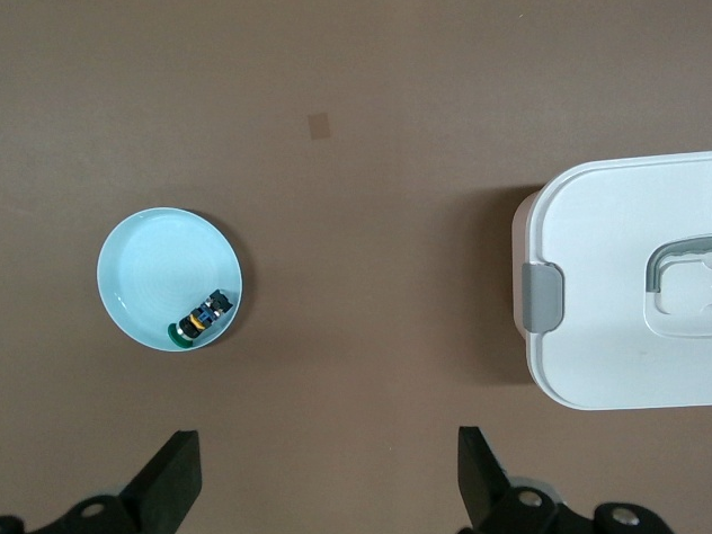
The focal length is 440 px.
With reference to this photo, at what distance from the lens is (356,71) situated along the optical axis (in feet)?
1.704

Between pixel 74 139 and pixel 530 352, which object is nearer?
pixel 530 352

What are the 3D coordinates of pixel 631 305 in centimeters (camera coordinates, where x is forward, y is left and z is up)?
(40.2, -25.7, -3.6)

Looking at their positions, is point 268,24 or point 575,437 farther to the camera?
point 575,437

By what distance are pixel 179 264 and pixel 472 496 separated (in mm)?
515

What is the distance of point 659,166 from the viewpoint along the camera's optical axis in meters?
0.379

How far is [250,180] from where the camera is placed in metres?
0.546

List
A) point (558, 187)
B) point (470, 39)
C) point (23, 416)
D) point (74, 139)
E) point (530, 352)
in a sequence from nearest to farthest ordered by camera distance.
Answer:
point (558, 187) → point (530, 352) → point (470, 39) → point (74, 139) → point (23, 416)

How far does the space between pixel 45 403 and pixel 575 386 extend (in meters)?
0.679

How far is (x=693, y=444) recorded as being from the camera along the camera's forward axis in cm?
57.1

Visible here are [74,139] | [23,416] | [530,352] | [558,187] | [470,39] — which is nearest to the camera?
[558,187]

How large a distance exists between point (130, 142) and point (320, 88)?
0.813 ft

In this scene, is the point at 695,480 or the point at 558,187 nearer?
the point at 558,187

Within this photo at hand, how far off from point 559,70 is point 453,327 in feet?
1.094

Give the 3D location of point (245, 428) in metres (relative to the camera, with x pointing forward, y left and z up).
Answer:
(0.599, 0.153, -0.223)

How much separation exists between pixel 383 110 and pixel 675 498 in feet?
2.118

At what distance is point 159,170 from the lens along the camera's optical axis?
54.9cm

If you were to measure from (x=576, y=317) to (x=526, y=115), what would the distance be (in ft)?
0.833

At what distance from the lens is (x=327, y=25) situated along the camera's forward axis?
0.513 m

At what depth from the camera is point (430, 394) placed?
1.898ft

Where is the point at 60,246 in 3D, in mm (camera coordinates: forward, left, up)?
(572, 388, 27)

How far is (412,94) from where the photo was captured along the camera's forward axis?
52.0 cm

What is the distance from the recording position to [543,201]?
0.390 metres
